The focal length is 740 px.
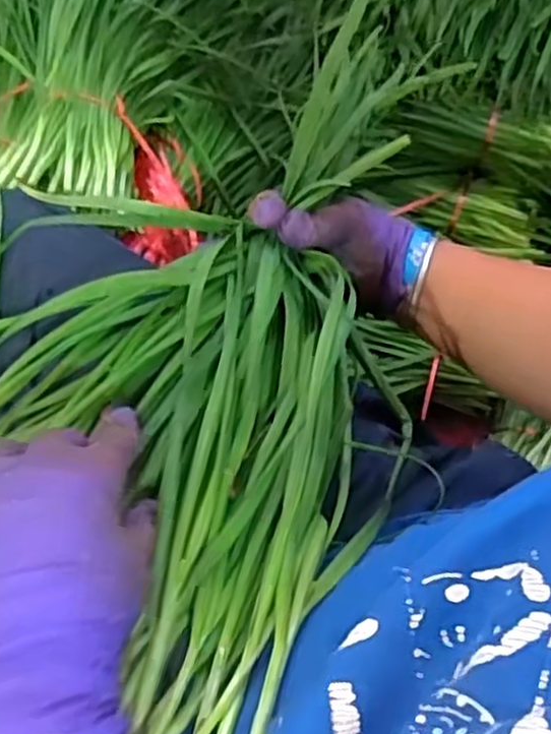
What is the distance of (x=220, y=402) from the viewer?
1.295ft

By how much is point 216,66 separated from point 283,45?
0.359 feet

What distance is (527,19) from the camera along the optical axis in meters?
0.854

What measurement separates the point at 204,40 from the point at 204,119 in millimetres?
78

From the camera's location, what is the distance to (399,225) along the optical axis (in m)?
0.494

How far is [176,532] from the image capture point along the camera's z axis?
13.83 inches

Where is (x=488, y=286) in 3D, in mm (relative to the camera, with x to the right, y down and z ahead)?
(127, -46, 467)

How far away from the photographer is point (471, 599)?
23.4cm

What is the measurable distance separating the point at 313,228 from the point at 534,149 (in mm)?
512

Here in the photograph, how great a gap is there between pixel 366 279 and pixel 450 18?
490 mm

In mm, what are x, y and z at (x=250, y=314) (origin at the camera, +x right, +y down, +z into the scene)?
(-16, -27, 420)

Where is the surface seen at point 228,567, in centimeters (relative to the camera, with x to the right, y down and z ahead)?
(-2.3, 9.7, 34.2)

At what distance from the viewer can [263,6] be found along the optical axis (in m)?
0.797

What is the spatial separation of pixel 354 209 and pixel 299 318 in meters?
0.093

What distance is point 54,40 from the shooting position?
67.6 centimetres

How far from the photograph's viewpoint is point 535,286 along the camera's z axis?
1.487 feet

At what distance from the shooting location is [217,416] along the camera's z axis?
39.1cm
